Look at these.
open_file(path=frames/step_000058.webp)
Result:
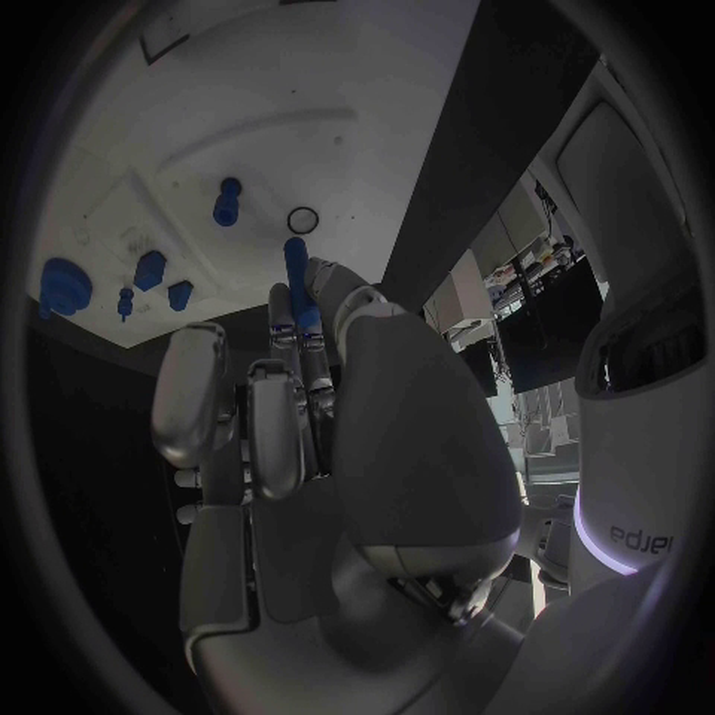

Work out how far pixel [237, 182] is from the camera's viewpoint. Approximately 0.085 meters
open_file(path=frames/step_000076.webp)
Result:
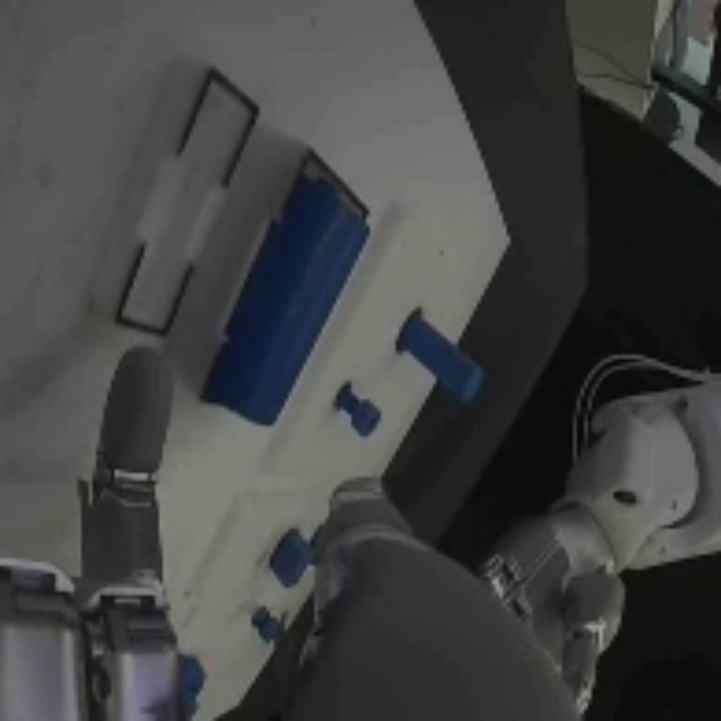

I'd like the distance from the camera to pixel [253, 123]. Approximately 0.128 meters
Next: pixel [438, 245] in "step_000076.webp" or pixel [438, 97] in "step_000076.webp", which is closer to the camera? Pixel [438, 97] in "step_000076.webp"
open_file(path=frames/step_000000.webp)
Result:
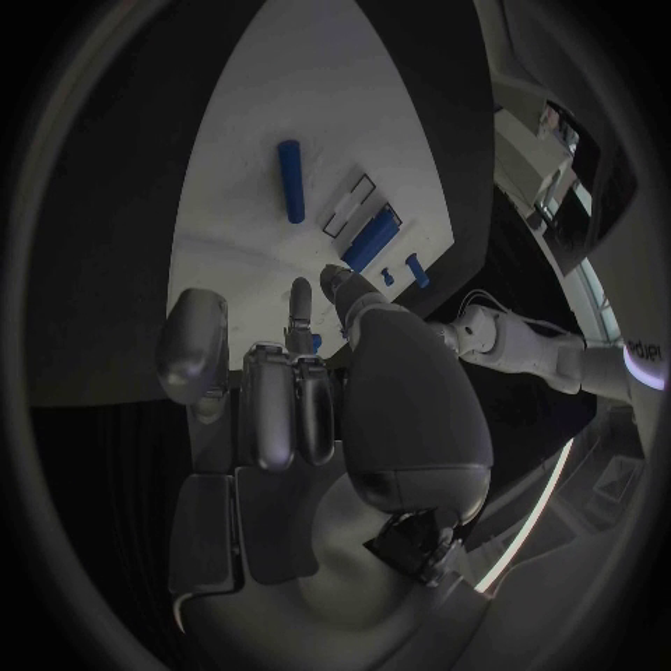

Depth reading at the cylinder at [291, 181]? Approximately 0.114 meters
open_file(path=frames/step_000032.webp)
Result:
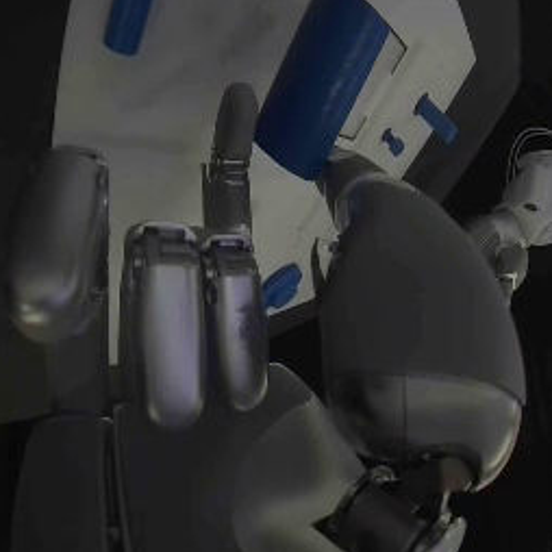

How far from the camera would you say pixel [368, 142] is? Approximately 0.240 meters
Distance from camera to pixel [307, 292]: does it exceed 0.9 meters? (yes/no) No
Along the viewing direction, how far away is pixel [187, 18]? Approximately 0.099 meters
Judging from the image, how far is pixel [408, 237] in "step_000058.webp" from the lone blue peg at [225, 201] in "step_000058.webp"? Approximately 0.158 meters
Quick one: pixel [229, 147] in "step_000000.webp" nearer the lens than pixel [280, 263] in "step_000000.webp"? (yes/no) Yes
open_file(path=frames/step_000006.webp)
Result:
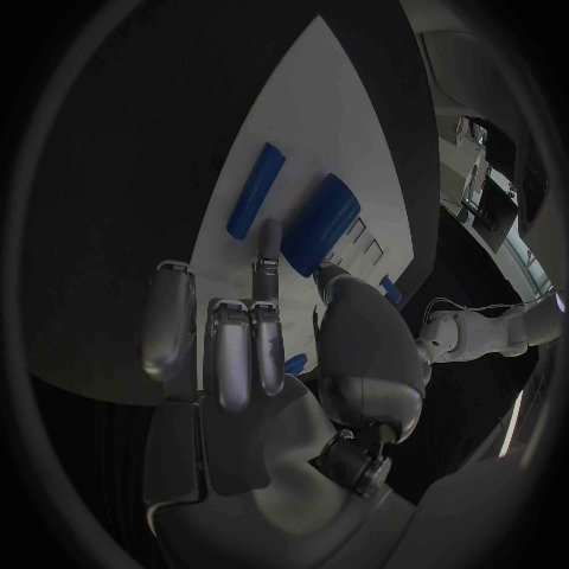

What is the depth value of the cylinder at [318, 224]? Approximately 0.105 meters
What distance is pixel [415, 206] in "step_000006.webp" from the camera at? Approximately 0.189 meters
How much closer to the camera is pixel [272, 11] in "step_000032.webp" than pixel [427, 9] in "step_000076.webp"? 0.072 meters
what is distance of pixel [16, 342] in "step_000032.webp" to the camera Approximately 0.173 meters
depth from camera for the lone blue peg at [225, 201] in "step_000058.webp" Approximately 0.079 meters
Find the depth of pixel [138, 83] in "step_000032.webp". Approximately 0.107 meters
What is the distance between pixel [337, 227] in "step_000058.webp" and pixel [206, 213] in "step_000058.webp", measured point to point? Approximately 0.095 meters
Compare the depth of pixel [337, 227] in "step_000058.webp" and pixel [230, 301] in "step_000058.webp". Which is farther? Pixel [230, 301] in "step_000058.webp"
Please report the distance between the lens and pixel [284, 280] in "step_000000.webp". Approximately 0.194 meters
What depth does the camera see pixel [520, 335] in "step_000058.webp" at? Approximately 0.861 meters
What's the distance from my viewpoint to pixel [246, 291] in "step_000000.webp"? Approximately 0.179 meters
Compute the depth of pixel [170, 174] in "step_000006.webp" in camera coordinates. Approximately 0.072 meters
